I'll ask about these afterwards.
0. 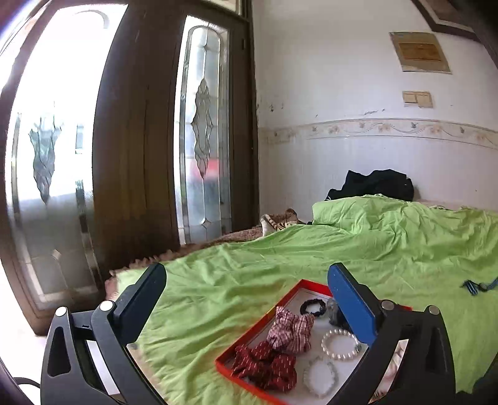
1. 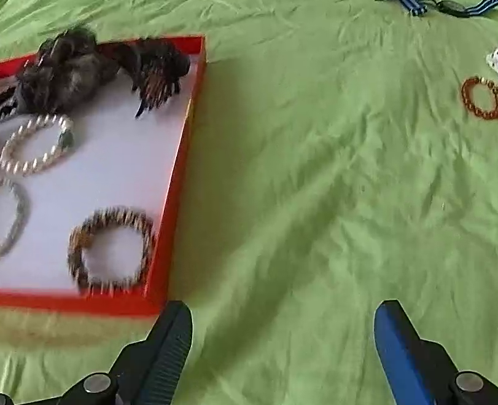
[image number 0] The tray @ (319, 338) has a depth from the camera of 23.7 cm.
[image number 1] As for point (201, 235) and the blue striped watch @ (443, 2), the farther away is the blue striped watch @ (443, 2).
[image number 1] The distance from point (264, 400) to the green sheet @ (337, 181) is 14.3 cm.
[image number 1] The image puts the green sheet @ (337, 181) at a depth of 24.0 cm.
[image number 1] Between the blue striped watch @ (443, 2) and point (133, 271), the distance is 52.7 cm.
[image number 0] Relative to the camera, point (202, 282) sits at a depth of 40.1 cm.
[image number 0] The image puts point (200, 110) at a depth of 94.8 cm.
